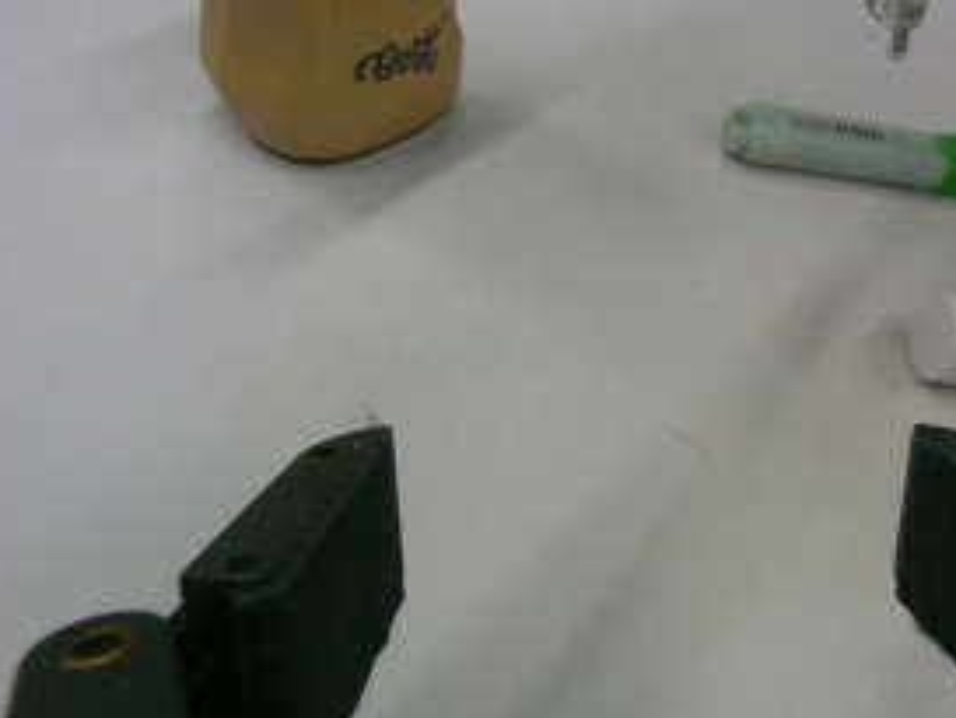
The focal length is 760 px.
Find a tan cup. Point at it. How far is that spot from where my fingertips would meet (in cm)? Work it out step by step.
Where the fingertips would meet: pixel (660, 464), depth ≈ 11.2 cm
Tan cup: pixel (337, 71), depth ≈ 22.4 cm
Ahead = object depth − fingertip depth = 22.4 − 11.2 = 11.2 cm
Right of the fingertips ≈ -8.5 cm
Down from the fingertips ≈ -11.0 cm
Straight-line distance = √(ahead² + right² + down²) = √(11.2² + (-8.5)² + (-11.0)²) = 17.9 cm
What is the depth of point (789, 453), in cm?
20.4
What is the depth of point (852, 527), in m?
0.192
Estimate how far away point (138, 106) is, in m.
0.256
